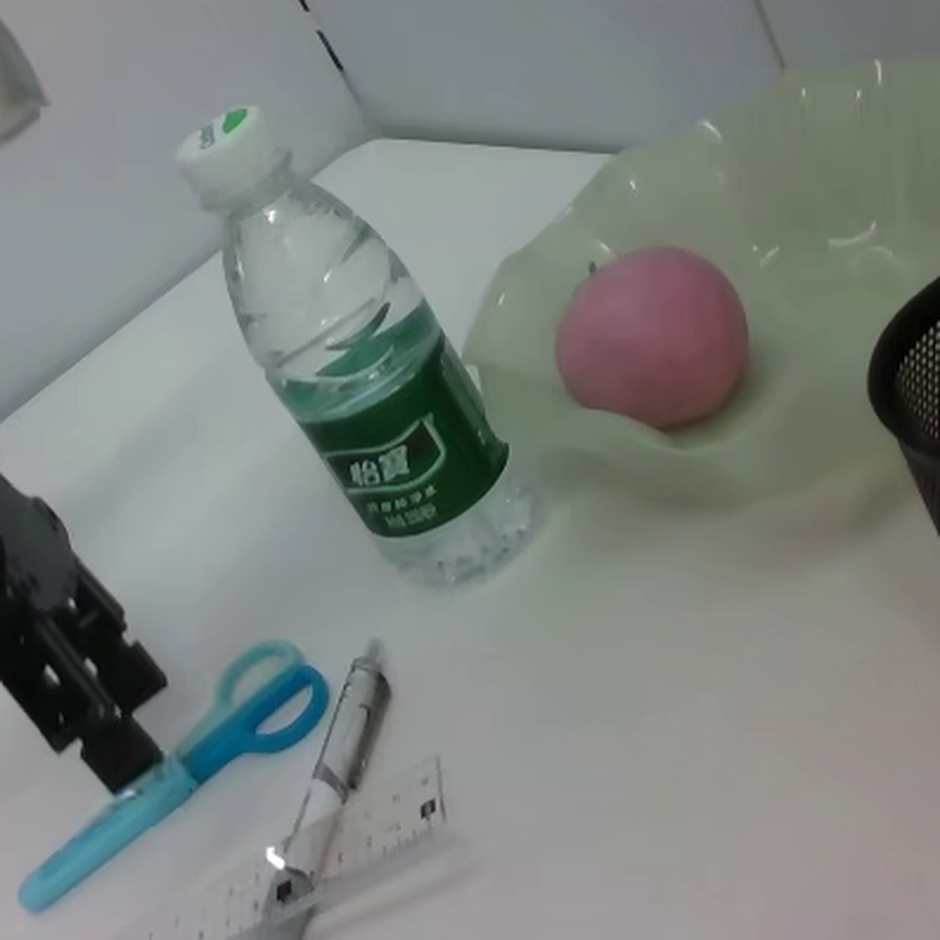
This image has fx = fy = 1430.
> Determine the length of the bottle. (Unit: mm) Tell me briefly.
Estimated 182 mm.
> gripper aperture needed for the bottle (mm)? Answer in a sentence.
It's about 59 mm across.
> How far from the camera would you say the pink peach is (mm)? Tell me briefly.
About 481 mm.
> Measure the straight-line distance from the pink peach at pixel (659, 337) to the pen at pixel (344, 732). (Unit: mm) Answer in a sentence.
My estimate is 167 mm.
